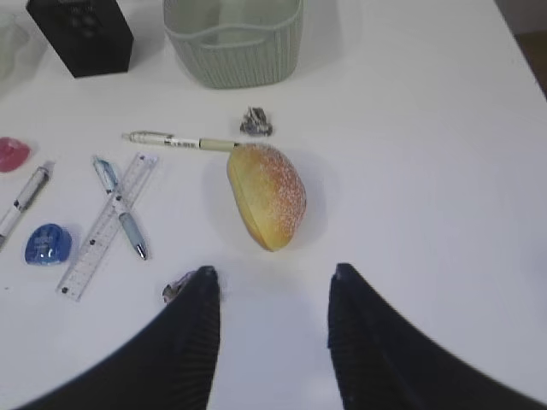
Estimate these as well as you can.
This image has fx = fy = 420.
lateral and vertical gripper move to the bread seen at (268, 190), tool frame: right by 2 mm, then down by 74 mm
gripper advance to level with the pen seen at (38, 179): 326 mm
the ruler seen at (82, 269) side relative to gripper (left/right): left
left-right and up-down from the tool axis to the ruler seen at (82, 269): left by 174 mm, then down by 161 mm
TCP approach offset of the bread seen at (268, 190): 222 mm
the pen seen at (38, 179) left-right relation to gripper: left
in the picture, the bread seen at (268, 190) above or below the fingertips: above
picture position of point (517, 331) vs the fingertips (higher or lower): lower
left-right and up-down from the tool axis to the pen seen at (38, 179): left by 244 mm, then down by 107 mm
